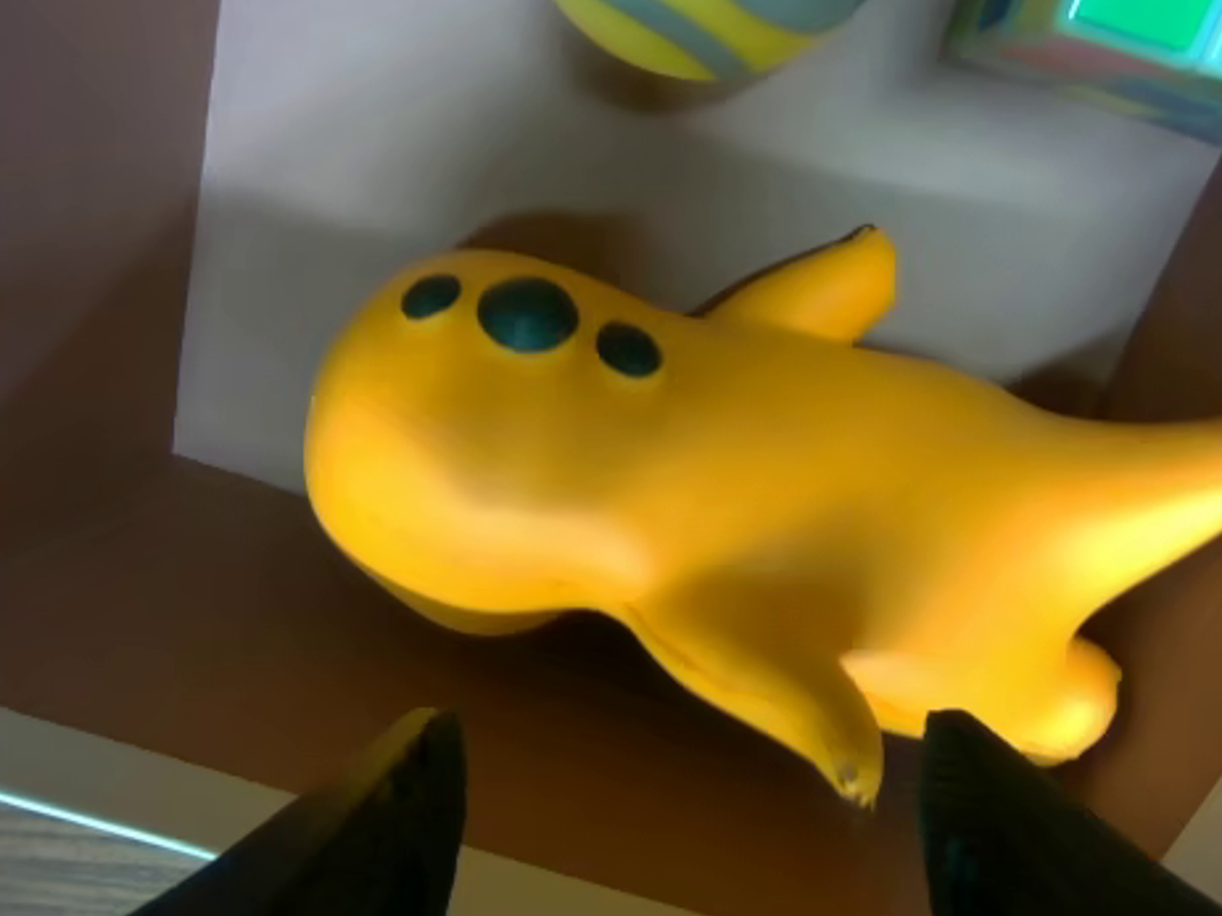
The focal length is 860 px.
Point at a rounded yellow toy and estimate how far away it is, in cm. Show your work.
Pixel: (856, 531)
Opposite edges: (370, 303), (1091, 611)
Size in the image = √((1091 − 370)² + (611 − 303)²) = 784 px
Real size ≈ 11.7 cm
Distance = focal length × real size / size in the image = 860 × 11.7 / 784 = 12.8 cm
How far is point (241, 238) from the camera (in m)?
0.173
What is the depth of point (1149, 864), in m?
0.061
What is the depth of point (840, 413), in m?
0.128
